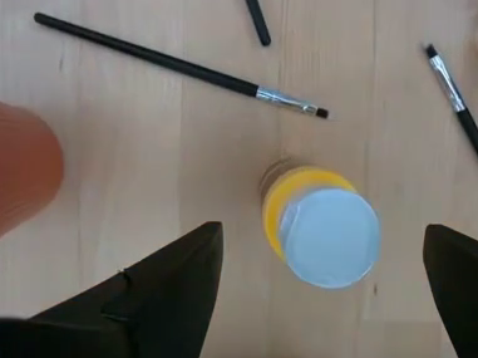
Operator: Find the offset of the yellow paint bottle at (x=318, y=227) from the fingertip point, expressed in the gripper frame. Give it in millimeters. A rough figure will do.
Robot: Left 1mm; up 5mm; back 2mm.
